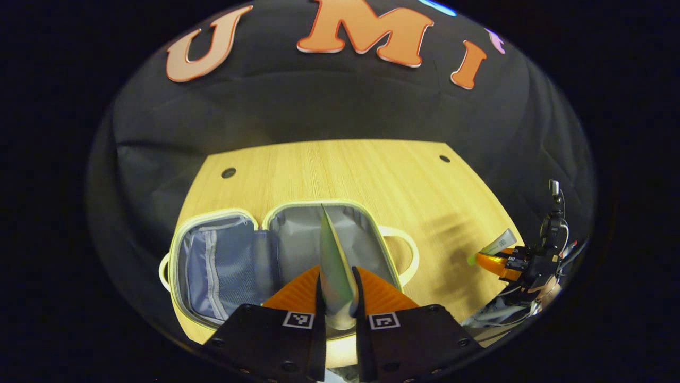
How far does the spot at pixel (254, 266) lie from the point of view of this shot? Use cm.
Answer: The depth of the spot at pixel (254, 266) is 24.7 centimeters.
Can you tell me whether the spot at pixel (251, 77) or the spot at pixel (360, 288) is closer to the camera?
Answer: Of the spot at pixel (360, 288) and the spot at pixel (251, 77), the one nearer the lens is the spot at pixel (360, 288).
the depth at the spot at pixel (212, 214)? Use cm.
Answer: The spot at pixel (212, 214) lies at roughly 30.4 centimeters from the camera.
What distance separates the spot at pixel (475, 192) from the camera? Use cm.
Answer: In this image, the depth of the spot at pixel (475, 192) is roughly 53.4 centimeters.
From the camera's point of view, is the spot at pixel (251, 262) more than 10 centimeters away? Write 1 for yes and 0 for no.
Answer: 1
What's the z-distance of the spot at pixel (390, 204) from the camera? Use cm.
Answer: The distance between the lens and the spot at pixel (390, 204) is 46.9 centimeters.
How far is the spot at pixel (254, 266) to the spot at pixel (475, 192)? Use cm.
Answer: From the spot at pixel (254, 266) to the spot at pixel (475, 192) it is 78.1 centimeters.
